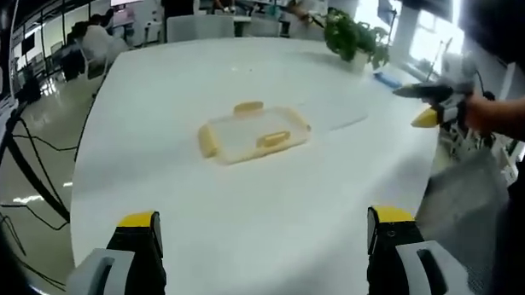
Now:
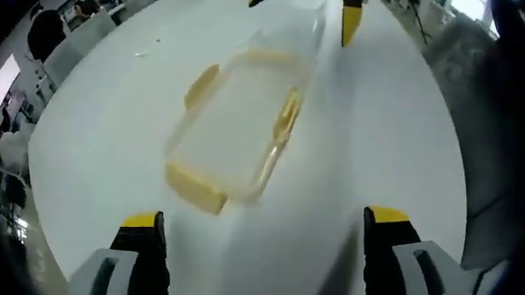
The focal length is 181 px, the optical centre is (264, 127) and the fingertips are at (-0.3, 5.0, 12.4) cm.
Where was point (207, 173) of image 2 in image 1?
[218, 140]
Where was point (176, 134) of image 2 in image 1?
[220, 118]
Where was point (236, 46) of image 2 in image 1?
[287, 102]
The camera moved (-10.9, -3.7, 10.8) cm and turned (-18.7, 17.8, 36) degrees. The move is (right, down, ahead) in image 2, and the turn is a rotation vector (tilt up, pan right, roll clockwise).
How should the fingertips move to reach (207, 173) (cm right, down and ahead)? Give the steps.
In image 1: (218, 140)
Lens distortion: small
Corrected for the turn = (218, 140) rotated by (18.7, -17.8, -36) degrees = (154, 129)
Shift in x = 154 - 207 = -53 px
Pixels from centre = 154 - 264 = -110 px
Depth = (focal length × move right - pixels from centre × move ahead) / shift = (181 × (-10.9) - (-110) × 10.8) / (-53) = (-1972.9 - (-1188)) / (-53) = -784.9 / (-53) = 14.8 cm
Right of the camera ≈ -4.8 cm
Down from the camera ≈ 4.0 cm
From the fingertips = (right, down, depth) - fingertips = (-4.8, 4.0, 14.8) - (-0.3, 5.0, 12.4) = (-4.5, -1.0, 2.4) cm
Between the fingers? no
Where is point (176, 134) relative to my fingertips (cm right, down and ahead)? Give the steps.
In image 1: (220, 118)
Lens distortion: too large to triangulate
Estimated depth ≈ 18.0 cm
Right of the camera ≈ -9.5 cm
Down from the camera ≈ 0.8 cm
From the fingertips = (right, down, depth) - fingertips = (-9.5, 0.8, 18.0) - (-0.3, 5.0, 12.4) = (-9.2, -4.2, 5.6) cm
Between the fingers? no
